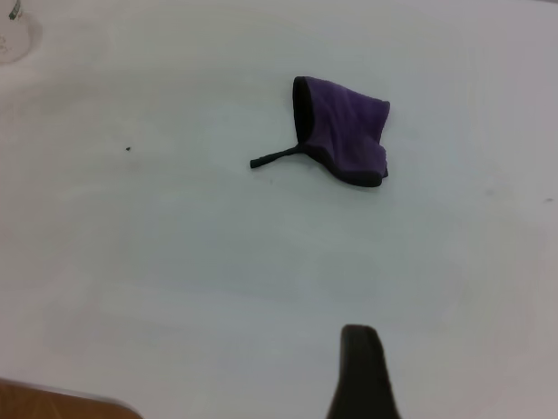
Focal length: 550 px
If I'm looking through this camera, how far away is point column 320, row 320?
Point column 320, row 320 sits about 485 mm away.
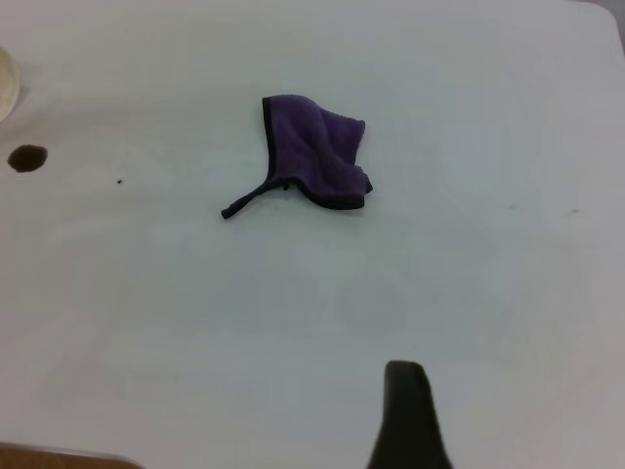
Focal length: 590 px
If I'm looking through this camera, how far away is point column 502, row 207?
Point column 502, row 207 sits about 560 mm away.
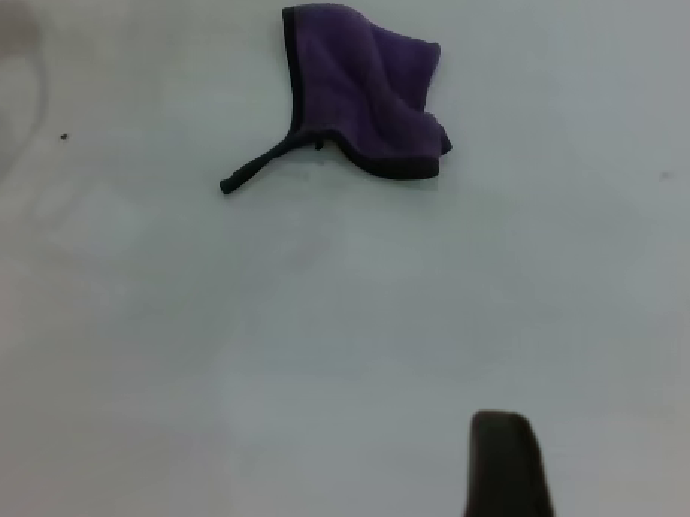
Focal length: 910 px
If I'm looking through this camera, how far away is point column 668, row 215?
Point column 668, row 215 sits about 543 mm away.
